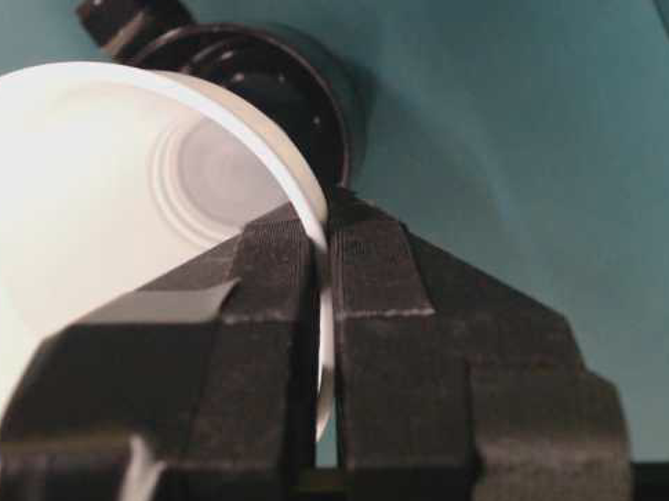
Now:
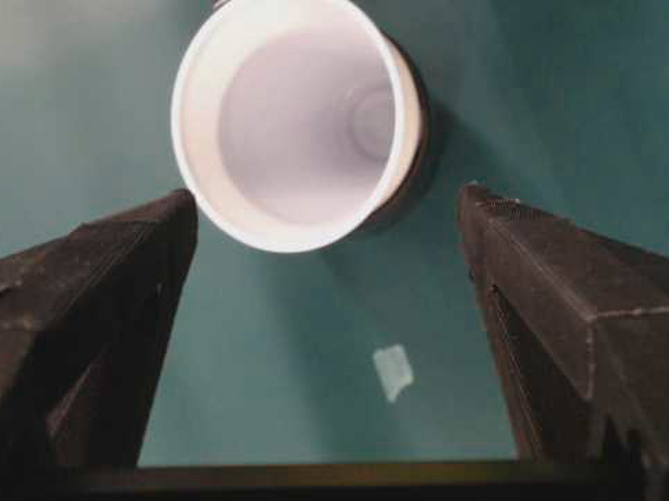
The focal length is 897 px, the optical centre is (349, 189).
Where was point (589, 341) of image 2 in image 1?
on the gripper
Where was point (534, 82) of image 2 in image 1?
[464, 34]
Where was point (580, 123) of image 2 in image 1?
[517, 78]
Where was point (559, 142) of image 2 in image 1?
[495, 101]
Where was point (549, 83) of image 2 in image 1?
[481, 34]
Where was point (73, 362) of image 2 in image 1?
on the gripper
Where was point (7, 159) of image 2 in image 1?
out of view
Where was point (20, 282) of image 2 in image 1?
on the gripper
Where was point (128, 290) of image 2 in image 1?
on the gripper
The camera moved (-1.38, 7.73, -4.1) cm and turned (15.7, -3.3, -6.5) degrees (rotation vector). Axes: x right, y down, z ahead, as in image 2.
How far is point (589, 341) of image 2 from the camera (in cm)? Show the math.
In image 1: it moves with the camera, so can't triangulate
Depth ≈ 9.2 cm
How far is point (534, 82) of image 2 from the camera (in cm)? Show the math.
In image 1: (464, 34)
Lens distortion: small
Corrected for the turn = (464, 34) rotated by (-15.7, 3.3, 6.5) degrees = (519, 298)
Parallax in y = 298 − 82 = 216 px
Pixels from centre = 298 − 189 = 109 px
Depth = (focal length × move down − pixels from centre × move ahead) / parallax = (897 × 7.73 − 109 × (-4.1)) / 216 = (6933.81 − (-446.9)) / 216 = 7380.71 / 216 = 34.2 cm
